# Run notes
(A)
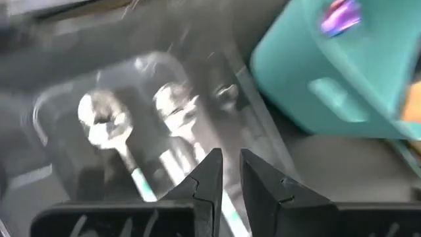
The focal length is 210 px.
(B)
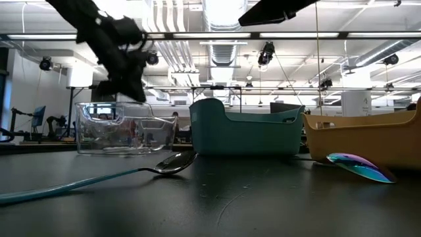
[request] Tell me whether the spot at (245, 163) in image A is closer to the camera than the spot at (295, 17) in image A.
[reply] yes
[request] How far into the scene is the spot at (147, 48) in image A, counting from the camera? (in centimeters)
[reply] 22.0
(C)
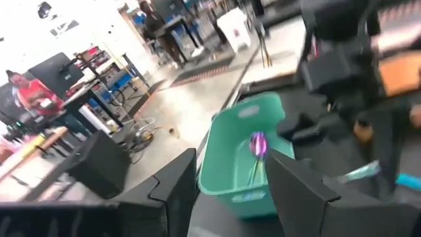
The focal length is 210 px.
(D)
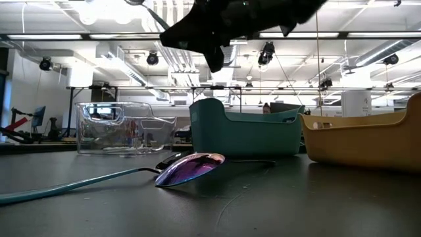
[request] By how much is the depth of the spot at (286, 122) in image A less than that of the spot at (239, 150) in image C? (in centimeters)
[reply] 33.6
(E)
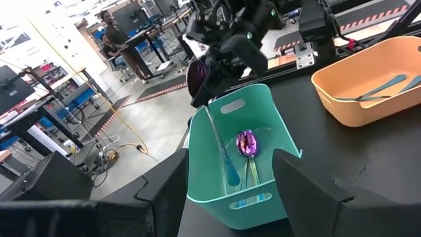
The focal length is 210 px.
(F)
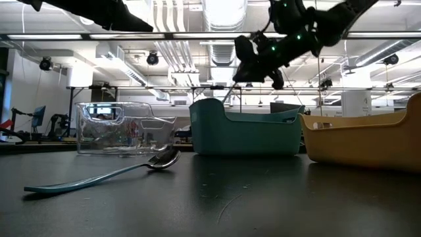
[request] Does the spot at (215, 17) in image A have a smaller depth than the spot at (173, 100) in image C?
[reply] yes
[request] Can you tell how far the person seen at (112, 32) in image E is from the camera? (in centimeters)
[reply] 411.5
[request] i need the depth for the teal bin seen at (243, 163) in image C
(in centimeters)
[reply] 56.1
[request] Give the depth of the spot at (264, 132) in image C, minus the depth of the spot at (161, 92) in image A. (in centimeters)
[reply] 38.9
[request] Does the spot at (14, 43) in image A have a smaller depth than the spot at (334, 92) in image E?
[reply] yes
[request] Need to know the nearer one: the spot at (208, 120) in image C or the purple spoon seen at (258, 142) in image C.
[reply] purple spoon seen at (258, 142) in image C
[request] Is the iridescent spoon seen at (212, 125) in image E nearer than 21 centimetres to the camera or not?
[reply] no
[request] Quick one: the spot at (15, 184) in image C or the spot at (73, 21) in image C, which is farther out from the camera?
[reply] spot at (73, 21) in image C
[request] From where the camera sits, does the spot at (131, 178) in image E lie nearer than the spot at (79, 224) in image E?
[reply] no
